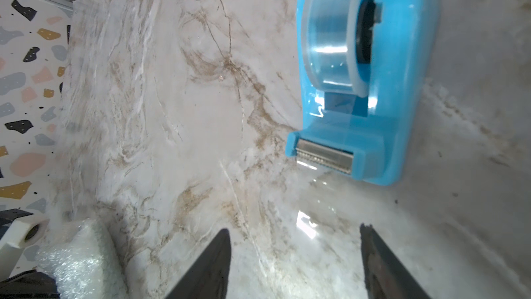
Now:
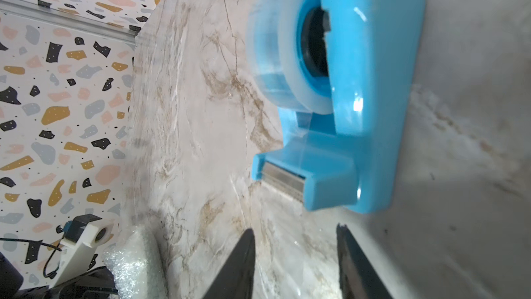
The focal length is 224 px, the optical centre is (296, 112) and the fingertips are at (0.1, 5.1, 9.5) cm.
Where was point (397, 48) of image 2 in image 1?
[426, 44]
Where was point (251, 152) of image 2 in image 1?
[249, 136]
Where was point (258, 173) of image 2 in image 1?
[293, 150]
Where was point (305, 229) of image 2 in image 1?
[311, 207]
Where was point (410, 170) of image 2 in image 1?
[420, 149]
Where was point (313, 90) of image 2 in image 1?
[358, 74]
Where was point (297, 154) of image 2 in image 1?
[330, 132]
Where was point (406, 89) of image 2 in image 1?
[421, 81]
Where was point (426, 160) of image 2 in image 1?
[435, 141]
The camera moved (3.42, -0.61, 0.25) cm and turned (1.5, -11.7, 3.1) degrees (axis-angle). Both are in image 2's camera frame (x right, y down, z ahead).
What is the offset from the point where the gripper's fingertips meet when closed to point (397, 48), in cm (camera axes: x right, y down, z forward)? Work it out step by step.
Match in image 1: (426, 44)
Lens distortion: small
Corrected for the turn = (426, 44) rotated by (-1.5, 11.7, -3.1) degrees = (490, 31)
Disparity in x = 490 − 397 = 93 px
Pixels from centre = 490 − 296 = 194 px
Depth = (focal length × move right − pixels from centre × move ahead) ÷ disparity = (224 × 3.42 − 194 × 0.25) ÷ 93 = (766.08 − 48.5) ÷ 93 = 717.58 ÷ 93 = 7.7 cm
Right of the camera = (x − centre x) × depth ÷ focal length = (397 − 296) × 7.7 ÷ 224 = 3.5 cm
Down from the camera = (y − centre y) × depth ÷ focal length = (48 − 112) × 7.7 ÷ 224 = -2.2 cm
Offset = (right, down, depth) − fingertips = (3.5, -2.2, 7.7) − (0.1, 5.1, 9.5) = (3.4, -7.3, -1.8) cm
Would closing now pinch that exact spot? no
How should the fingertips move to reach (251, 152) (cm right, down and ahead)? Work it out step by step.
Match in image 1: (249, 136)
Lens distortion: small
Corrected for the turn = (249, 136) rotated by (-1.5, 11.7, -3.1) degrees = (297, 143)
Disparity in x = 297 − 251 = 46 px
Pixels from centre = 297 − 296 = 1 px
Depth = (focal length × move right − pixels from centre × move ahead) ÷ disparity = (224 × 3.42 − 1 × 0.25) ÷ 46 = (766.08 − 0.25) ÷ 46 = 765.83 ÷ 46 = 16.6 cm
Right of the camera ≈ -3.3 cm
Down from the camera ≈ 2.8 cm
Offset = (right, down, depth) − fingertips = (-3.3, 2.8, 16.6) − (0.1, 5.1, 9.5) = (-3.4, -2.3, 7.1) cm
Would closing now pinch that exact spot? no
